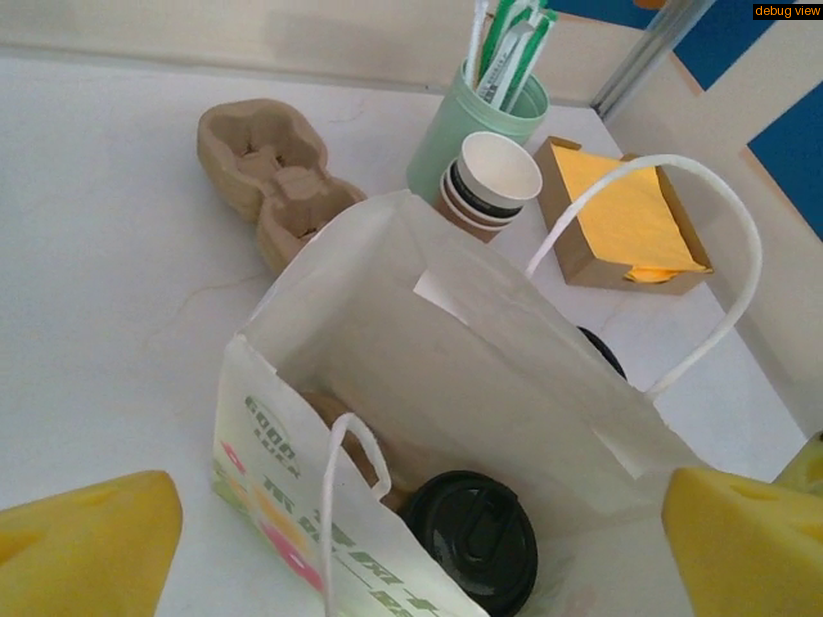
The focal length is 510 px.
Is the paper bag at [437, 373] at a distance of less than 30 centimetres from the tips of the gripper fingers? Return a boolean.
true
